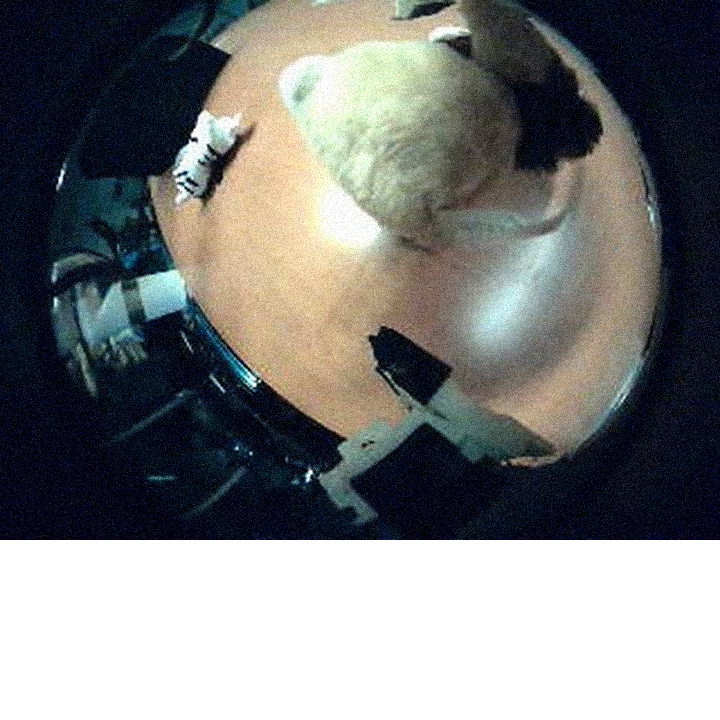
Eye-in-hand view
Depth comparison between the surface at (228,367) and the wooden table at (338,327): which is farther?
surface at (228,367)
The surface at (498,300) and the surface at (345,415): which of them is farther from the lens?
surface at (345,415)
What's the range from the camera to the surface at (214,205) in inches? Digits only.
6.3
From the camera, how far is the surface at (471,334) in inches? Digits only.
4.0
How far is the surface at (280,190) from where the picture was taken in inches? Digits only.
5.0
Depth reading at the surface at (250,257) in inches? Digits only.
5.9
